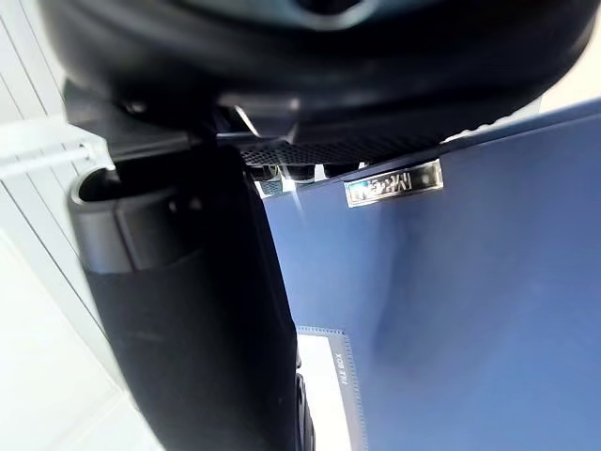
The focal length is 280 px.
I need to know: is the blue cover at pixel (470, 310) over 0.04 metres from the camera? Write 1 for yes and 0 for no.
1
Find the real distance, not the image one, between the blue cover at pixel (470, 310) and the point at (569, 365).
0.036 metres.
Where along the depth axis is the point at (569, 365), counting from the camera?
0.088 metres.
